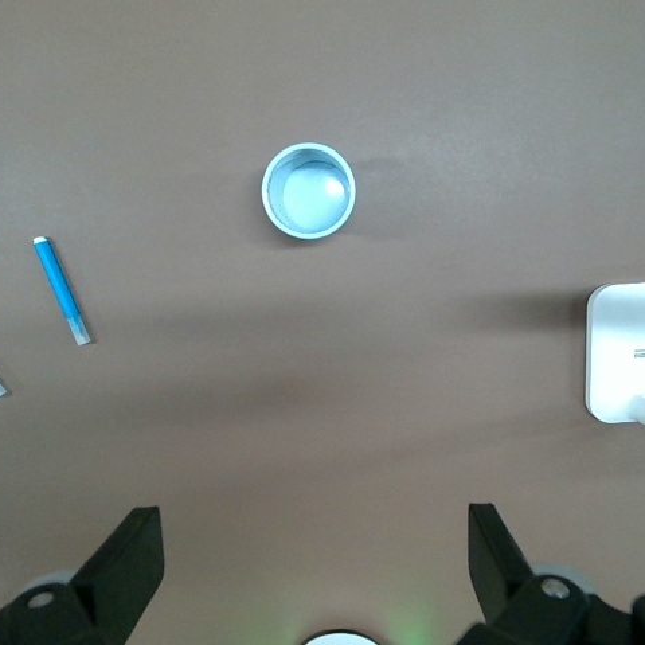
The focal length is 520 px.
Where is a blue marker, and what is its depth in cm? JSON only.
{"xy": [43, 247], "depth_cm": 59.0}
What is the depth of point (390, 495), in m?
0.663
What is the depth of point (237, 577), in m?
0.688
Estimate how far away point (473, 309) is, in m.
0.614
